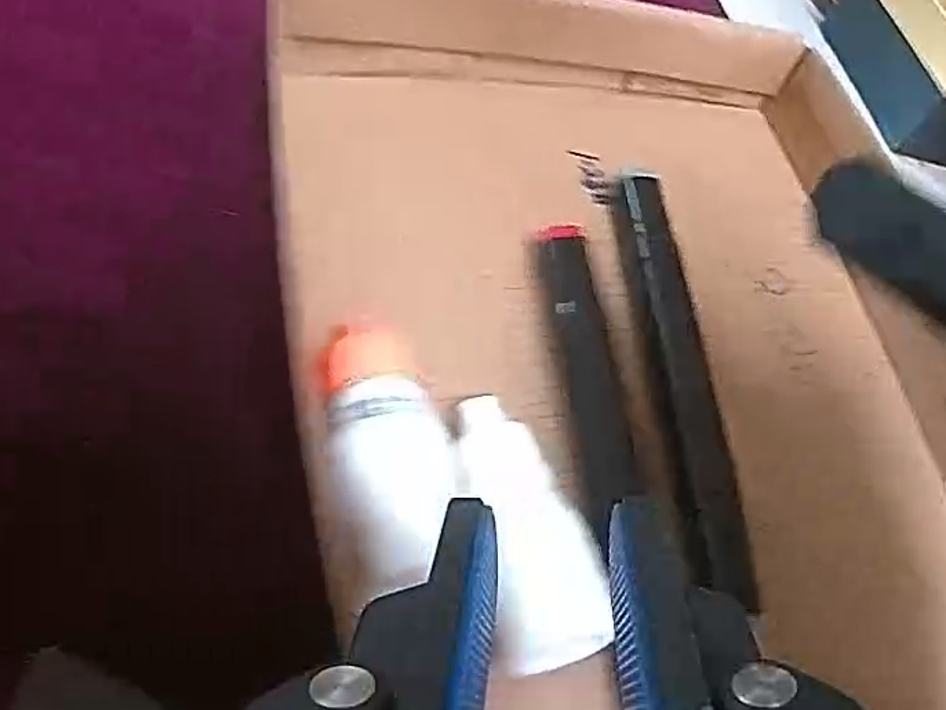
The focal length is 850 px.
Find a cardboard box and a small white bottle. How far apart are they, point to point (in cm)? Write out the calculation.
Cardboard box: at (441, 120), depth: about 27.0 cm
Small white bottle: at (557, 618), depth: about 17.2 cm
Gap in the image plane: about 13.1 cm
Depth gap = 27.0 - 17.2 = 9.8 cm
Total distance = sqrt(gap in the image plane^2 + depth gap^2) = sqrt(13.1^2 + 9.8^2) = 16.4 cm
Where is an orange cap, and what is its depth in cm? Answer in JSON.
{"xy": [366, 350], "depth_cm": 19.3}
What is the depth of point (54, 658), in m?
0.14
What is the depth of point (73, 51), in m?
0.23
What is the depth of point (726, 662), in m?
0.08
